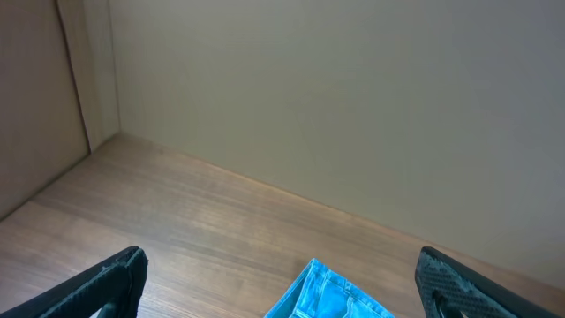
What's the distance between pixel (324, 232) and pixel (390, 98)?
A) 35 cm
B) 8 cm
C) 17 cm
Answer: A)
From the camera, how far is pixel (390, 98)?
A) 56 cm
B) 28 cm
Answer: A)
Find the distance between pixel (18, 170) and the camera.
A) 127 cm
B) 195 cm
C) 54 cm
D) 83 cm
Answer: C)
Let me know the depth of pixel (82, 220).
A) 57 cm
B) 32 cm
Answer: A)
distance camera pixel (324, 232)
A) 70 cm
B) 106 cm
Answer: A)
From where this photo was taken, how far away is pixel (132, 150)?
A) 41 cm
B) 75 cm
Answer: B)
